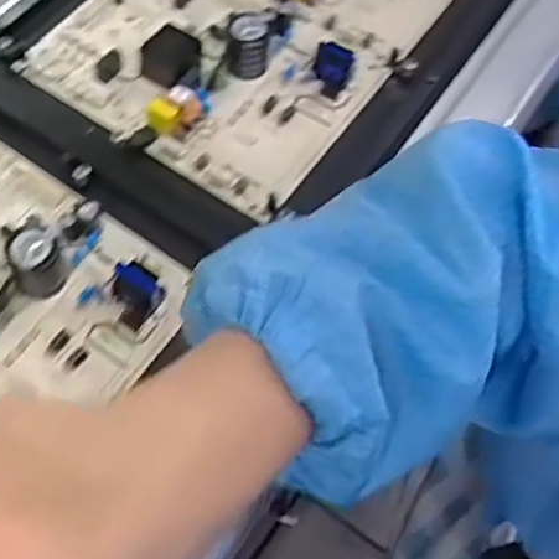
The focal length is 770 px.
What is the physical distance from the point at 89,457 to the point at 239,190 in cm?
22.9

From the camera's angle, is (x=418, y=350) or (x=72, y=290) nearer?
(x=418, y=350)

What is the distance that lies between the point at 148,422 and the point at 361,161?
268 millimetres

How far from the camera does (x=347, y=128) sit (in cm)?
48.1

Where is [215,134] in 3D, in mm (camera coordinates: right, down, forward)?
(-40, -88, 460)

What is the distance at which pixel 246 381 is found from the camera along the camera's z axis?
0.879ft

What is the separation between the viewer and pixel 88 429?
0.256m

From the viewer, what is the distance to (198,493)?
0.254 m

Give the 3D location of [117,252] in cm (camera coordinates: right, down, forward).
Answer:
(-9.1, -1.5, 42.0)

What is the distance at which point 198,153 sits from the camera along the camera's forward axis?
17.82 inches

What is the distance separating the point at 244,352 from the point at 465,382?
0.267ft

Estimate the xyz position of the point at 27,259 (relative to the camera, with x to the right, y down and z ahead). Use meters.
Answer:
(-0.128, -0.010, 0.380)

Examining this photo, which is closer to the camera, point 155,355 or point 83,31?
point 155,355

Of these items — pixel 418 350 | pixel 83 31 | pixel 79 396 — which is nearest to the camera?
pixel 418 350

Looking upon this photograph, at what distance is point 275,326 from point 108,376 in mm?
150

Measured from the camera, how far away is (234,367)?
0.886 feet

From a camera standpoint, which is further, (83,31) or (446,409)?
(83,31)

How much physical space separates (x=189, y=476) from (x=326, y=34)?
0.352 meters

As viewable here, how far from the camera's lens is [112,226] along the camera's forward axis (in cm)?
42.5

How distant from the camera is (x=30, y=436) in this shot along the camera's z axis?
0.256 metres

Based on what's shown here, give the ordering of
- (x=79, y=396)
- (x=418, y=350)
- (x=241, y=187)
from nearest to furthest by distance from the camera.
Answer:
(x=418, y=350)
(x=79, y=396)
(x=241, y=187)

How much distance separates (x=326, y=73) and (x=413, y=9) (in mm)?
100

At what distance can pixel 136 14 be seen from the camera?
0.514m
